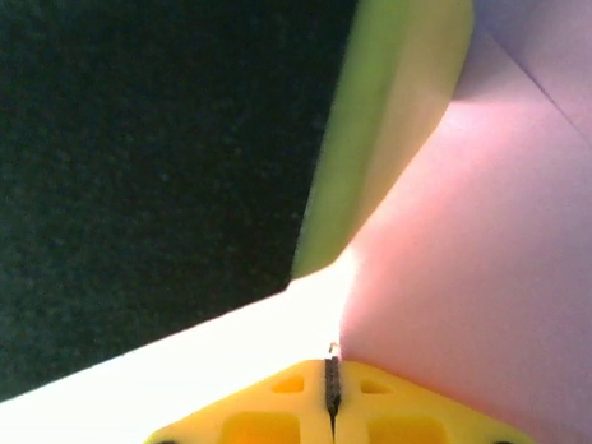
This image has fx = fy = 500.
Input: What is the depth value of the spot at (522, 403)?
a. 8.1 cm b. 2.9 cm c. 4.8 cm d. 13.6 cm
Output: a
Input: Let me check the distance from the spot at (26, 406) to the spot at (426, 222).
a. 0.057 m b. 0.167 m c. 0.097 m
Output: b
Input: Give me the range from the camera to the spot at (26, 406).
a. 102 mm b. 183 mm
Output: b
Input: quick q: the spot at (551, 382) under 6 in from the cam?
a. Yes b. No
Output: a
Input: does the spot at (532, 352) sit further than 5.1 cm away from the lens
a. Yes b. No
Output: a
